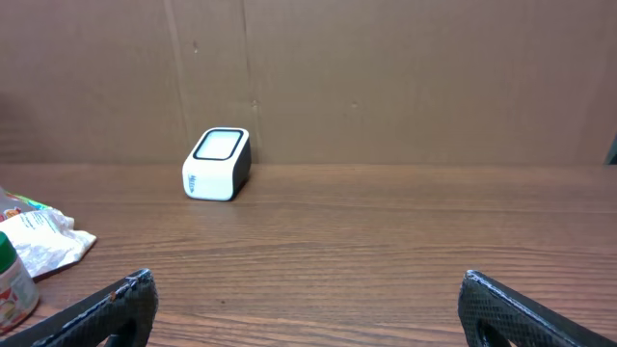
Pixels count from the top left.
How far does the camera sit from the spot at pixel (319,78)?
The camera is 57.1 cm from the spot at pixel (319,78).
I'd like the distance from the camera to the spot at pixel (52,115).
Roughly 66.2 cm from the viewpoint.
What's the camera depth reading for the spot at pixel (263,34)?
I'd estimate 54.9 cm.
